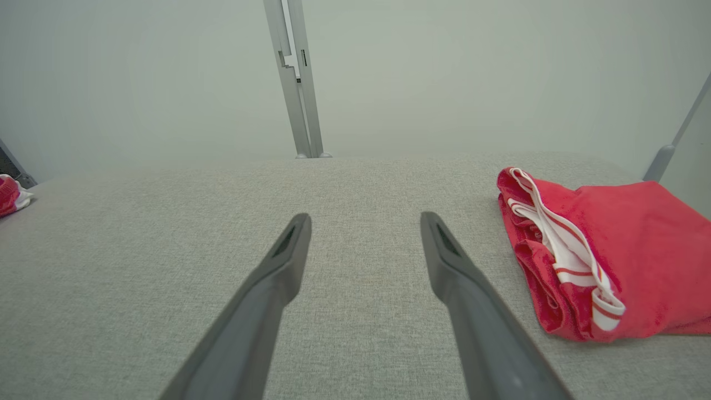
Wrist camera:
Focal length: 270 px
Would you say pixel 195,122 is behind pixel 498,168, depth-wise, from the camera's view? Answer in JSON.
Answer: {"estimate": true}
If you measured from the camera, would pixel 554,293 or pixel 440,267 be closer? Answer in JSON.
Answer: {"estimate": "pixel 440,267"}
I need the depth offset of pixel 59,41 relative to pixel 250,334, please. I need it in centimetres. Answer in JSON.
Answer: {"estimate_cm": 58.3}
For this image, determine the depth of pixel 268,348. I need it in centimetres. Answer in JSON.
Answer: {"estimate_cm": 6.7}
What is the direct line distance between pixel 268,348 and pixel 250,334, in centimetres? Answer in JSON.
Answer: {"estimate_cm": 0.8}
